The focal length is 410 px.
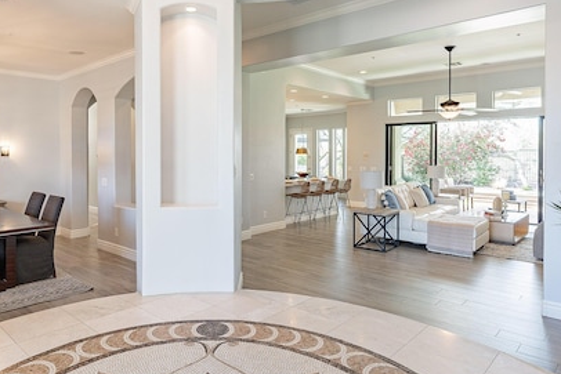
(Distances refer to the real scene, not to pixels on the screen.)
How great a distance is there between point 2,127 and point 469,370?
24.6ft

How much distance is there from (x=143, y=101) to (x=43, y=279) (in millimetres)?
2629

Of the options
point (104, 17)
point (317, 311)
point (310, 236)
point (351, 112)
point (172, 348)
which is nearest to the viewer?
point (172, 348)

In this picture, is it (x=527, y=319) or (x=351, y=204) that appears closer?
(x=527, y=319)

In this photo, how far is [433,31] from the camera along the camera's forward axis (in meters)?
4.58

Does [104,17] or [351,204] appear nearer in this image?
[104,17]

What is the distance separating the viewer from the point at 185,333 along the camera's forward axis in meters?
3.00

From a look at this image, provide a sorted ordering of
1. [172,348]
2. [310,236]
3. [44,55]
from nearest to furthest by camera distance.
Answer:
1. [172,348]
2. [44,55]
3. [310,236]

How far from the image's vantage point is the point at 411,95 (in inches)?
431

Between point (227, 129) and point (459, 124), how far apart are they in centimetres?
870

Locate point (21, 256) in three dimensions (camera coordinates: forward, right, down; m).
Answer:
(4.46, -3.01, 0.80)

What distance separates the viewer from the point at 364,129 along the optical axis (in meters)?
11.8

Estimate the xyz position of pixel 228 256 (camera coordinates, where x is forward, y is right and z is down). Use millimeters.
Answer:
(3915, -513, 648)

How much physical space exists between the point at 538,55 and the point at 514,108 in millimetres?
1272

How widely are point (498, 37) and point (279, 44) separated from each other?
151 inches

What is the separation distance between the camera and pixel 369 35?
16.1 feet

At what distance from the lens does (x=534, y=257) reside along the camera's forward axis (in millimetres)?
6388

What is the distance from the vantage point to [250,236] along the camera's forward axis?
24.3 feet

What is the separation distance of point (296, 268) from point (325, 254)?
0.94m

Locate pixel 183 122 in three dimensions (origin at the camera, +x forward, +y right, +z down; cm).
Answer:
(404, -101, -67)

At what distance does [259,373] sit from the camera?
2.51 meters

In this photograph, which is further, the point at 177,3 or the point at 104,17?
the point at 104,17

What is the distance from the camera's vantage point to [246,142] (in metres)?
7.53
